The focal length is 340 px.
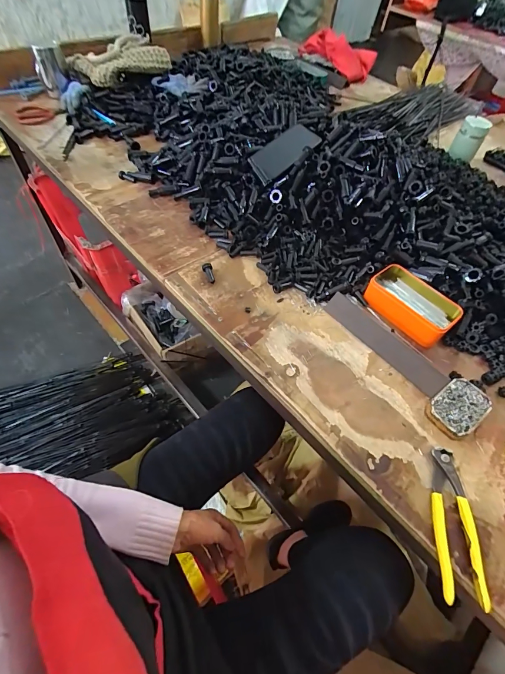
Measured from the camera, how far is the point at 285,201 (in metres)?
0.66

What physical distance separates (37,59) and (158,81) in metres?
0.30

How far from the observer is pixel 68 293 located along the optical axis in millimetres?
1442

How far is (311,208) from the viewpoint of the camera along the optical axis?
70.2 cm

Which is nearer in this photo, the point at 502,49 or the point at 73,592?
the point at 73,592

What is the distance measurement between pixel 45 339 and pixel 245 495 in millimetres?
978

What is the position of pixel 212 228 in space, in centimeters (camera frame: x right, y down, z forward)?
(-8.0, -21.7, 68.4)

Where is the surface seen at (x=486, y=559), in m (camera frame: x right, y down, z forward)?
(0.266, 0.252, 0.387)

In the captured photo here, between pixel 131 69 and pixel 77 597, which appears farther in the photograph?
pixel 131 69

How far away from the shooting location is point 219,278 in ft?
2.05

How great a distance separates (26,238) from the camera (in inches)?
65.86

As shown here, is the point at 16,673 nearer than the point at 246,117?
Yes

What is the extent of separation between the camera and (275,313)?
57.7cm

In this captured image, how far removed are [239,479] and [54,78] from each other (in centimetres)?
127.6

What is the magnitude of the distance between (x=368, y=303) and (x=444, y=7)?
6.786 ft

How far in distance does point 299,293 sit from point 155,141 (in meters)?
0.59

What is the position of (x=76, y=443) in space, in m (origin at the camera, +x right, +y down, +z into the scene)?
(-0.519, 0.313, 1.004)

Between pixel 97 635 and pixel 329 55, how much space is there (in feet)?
5.26

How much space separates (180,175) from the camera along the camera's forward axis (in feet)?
2.46

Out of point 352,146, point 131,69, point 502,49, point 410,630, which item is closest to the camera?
point 352,146

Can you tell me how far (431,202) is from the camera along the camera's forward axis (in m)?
0.65

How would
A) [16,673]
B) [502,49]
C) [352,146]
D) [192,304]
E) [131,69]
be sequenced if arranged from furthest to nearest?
[502,49]
[131,69]
[352,146]
[192,304]
[16,673]

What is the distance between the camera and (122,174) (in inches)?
29.79
